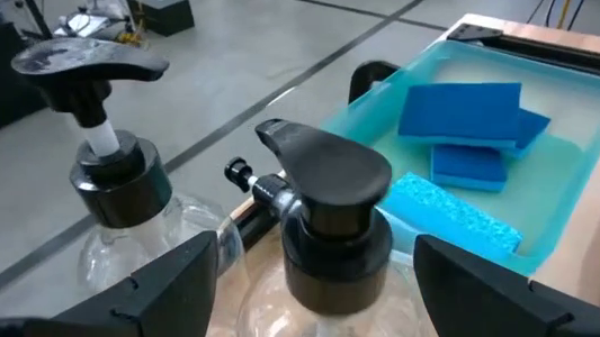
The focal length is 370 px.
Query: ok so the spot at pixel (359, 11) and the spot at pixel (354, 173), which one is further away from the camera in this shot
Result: The spot at pixel (359, 11), it's more distant.
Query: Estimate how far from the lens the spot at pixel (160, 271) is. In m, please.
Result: 0.076 m.
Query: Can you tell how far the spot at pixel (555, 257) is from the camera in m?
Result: That's 0.280 m.
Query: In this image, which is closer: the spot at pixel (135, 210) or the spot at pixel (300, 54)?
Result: That would be the spot at pixel (135, 210).
